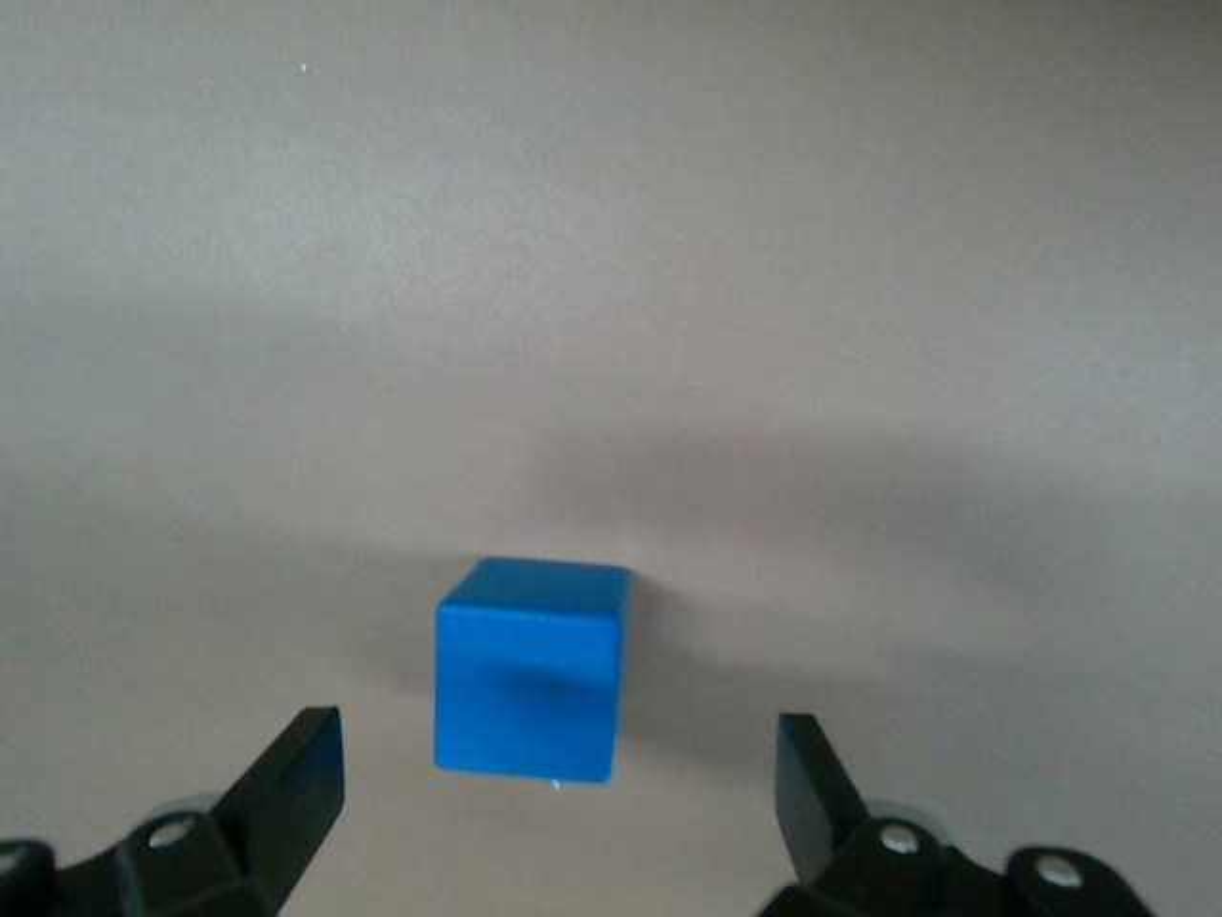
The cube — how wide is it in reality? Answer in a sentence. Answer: From the image, the width of the cube is estimated at 51 mm.
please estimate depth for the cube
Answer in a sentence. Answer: The distance from the camera to the cube is 202 mm.
